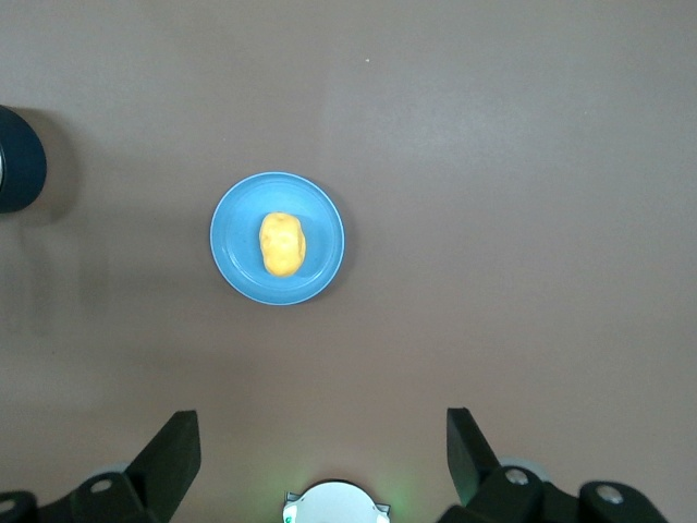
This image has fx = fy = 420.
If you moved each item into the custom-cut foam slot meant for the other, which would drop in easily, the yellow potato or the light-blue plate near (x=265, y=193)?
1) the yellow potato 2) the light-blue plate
1)
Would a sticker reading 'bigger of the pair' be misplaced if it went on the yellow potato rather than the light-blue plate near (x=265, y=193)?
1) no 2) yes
2)
